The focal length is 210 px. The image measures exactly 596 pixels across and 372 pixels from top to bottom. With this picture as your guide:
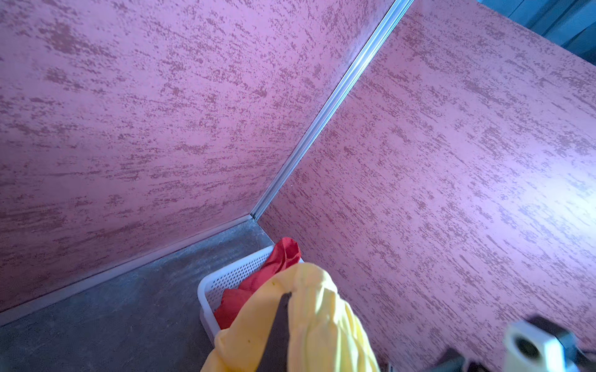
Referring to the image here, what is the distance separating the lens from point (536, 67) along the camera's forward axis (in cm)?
51.3

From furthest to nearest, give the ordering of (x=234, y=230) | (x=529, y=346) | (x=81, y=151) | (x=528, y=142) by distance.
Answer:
1. (x=234, y=230)
2. (x=528, y=142)
3. (x=81, y=151)
4. (x=529, y=346)

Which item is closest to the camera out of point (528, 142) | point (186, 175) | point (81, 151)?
point (81, 151)

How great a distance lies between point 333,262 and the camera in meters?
0.810

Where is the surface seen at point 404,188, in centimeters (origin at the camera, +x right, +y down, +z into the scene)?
(35.0, 1.1, 67.1)

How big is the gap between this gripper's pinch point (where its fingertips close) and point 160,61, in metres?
0.301

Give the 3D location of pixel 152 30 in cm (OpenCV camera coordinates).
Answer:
(-15.8, -15.9, 23.0)

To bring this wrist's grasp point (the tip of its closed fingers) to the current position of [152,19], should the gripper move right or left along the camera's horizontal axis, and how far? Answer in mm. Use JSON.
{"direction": "left", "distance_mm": 153}

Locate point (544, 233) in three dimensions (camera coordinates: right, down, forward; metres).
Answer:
(0.643, 0.118, 0.540)

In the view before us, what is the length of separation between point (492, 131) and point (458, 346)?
24.30 inches

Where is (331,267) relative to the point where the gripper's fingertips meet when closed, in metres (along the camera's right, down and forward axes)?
(0.140, 0.249, 0.720)

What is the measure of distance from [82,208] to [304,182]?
2.042 ft

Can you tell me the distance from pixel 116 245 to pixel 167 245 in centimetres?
15.0

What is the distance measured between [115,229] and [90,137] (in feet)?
0.704

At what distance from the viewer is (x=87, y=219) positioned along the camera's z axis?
13.31 inches

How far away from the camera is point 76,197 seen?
0.978 feet

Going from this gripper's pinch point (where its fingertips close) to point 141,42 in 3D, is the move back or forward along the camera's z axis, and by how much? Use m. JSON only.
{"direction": "forward", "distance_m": 0.136}

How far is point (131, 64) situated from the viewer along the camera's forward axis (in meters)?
0.237

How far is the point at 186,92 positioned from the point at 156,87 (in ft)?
0.135

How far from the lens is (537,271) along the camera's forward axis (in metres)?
0.555

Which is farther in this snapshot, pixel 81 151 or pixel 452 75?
pixel 452 75

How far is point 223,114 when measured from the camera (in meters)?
0.396

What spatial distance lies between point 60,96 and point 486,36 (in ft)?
2.819

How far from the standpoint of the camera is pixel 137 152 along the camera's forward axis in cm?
31.9

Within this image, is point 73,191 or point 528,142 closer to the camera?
point 73,191

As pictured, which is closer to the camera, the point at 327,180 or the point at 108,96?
the point at 108,96

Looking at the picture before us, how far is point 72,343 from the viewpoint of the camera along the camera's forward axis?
355 millimetres
